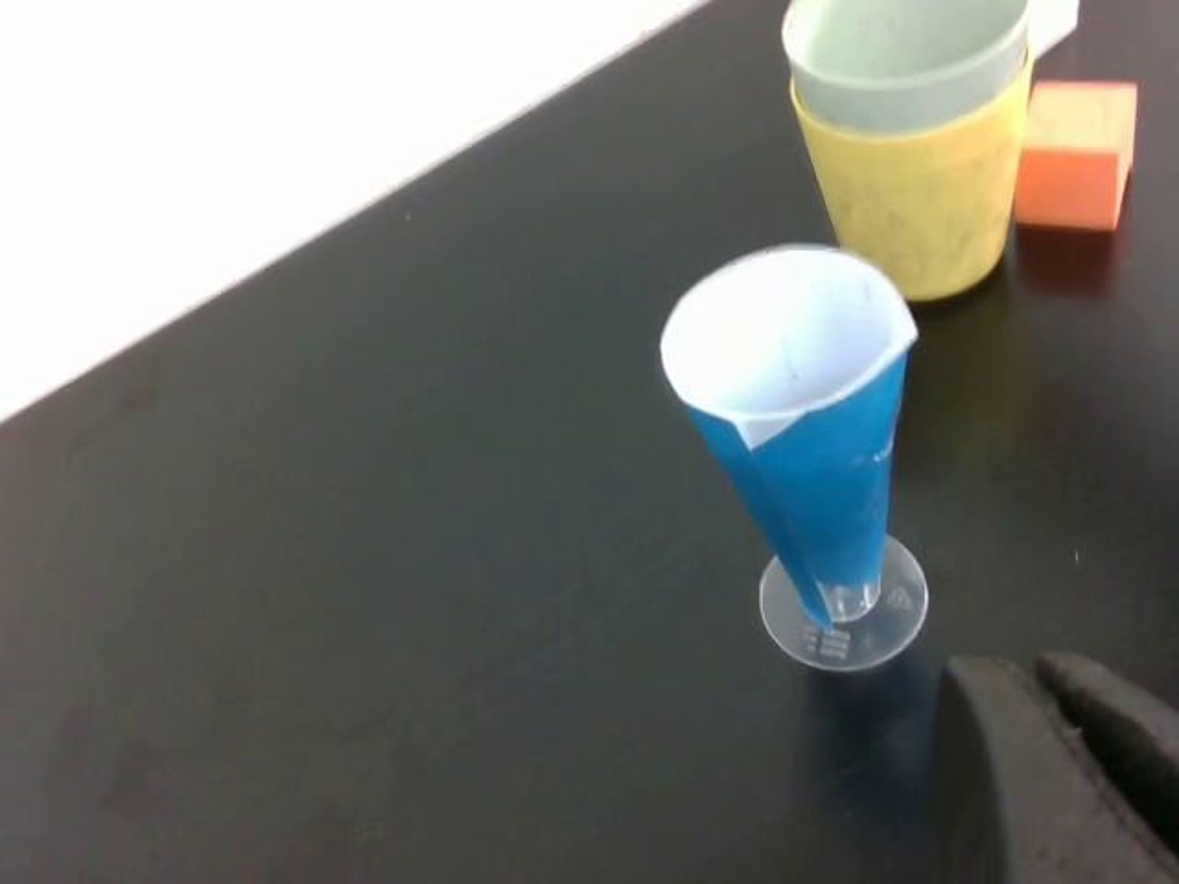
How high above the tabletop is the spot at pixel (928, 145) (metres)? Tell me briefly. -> The spot at pixel (928, 145) is 0.088 metres above the tabletop.
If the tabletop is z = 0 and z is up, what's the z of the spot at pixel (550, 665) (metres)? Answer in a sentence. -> Measured up from the tabletop, the spot at pixel (550, 665) is at 0.000 metres.
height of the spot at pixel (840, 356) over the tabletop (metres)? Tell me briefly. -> The spot at pixel (840, 356) is 0.106 metres above the tabletop.
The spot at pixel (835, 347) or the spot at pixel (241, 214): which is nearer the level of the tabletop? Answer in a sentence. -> Of the spot at pixel (835, 347) and the spot at pixel (241, 214), the spot at pixel (241, 214) is lower.
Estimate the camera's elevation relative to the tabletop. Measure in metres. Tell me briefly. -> The lens's height over the tabletop is 0.319 metres.
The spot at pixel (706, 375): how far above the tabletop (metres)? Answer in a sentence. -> Relative to the tabletop, the height of the spot at pixel (706, 375) is 0.118 metres.
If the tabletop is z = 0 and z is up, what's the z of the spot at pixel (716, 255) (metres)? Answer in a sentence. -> Relative to the tabletop, the height of the spot at pixel (716, 255) is 0.000 metres.
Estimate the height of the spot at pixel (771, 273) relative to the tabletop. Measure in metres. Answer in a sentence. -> Relative to the tabletop, the height of the spot at pixel (771, 273) is 0.126 metres.
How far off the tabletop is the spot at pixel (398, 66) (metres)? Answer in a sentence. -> Relative to the tabletop, the height of the spot at pixel (398, 66) is 0.057 metres.
